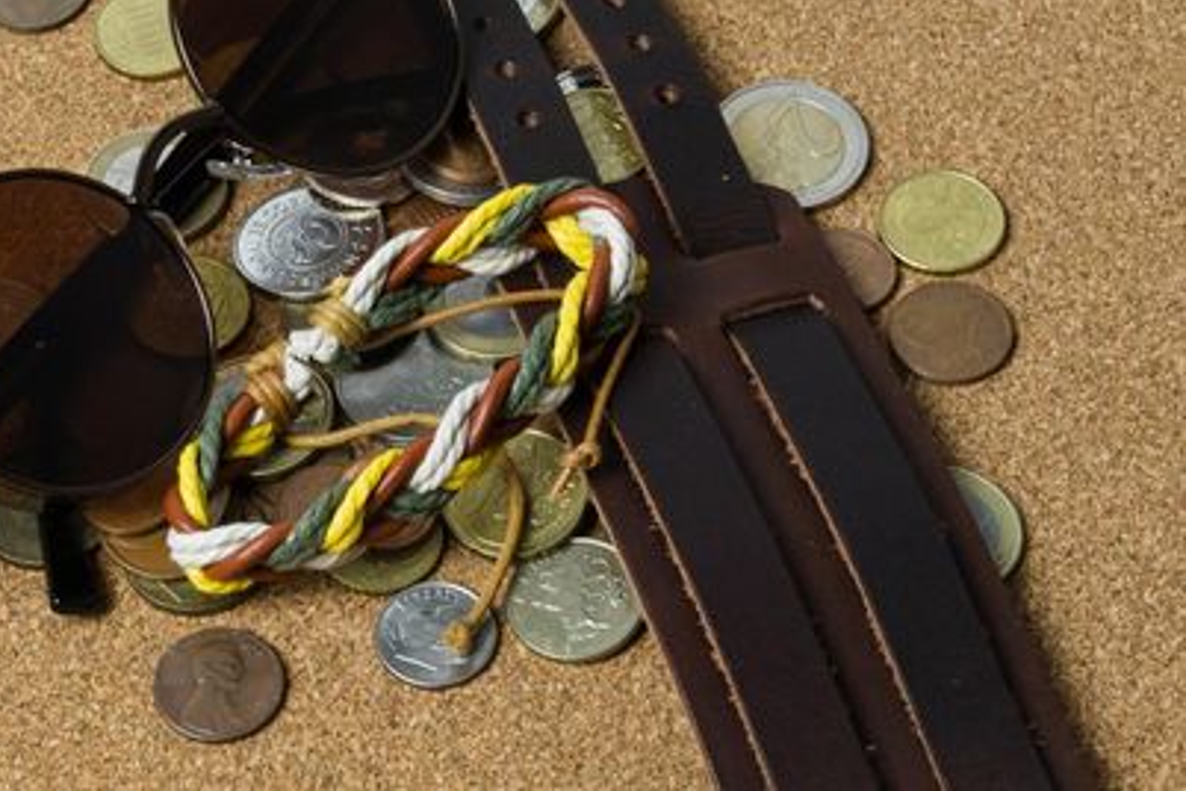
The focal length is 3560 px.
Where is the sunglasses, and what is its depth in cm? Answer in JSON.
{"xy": [104, 267], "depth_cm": 55.0}
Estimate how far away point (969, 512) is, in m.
0.547
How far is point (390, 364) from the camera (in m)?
0.570
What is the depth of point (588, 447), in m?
0.539
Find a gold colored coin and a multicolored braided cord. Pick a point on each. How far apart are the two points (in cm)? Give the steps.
Gold colored coin: at (538, 485), depth ≈ 55.7 cm
Multicolored braided cord: at (467, 411), depth ≈ 53.3 cm
Difference in the image plane ≈ 1.7 cm
Depth difference = 55.7 - 53.3 = 2.4 cm
Straight-line distance = sqrt(difference in the image plane^2 + depth difference^2) = sqrt(1.7^2 + 2.4^2) = 2.9 cm
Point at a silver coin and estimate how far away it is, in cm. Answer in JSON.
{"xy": [405, 385], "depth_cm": 56.8}
